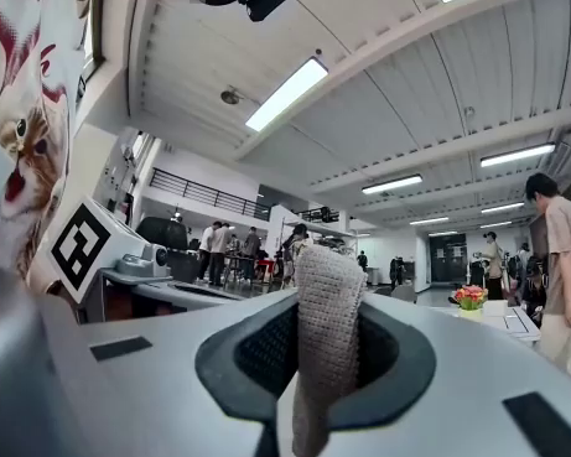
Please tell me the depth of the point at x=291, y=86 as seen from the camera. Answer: About 4.6 feet.
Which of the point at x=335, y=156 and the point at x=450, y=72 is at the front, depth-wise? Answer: The point at x=450, y=72.
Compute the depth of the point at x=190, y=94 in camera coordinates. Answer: About 6.9 feet.
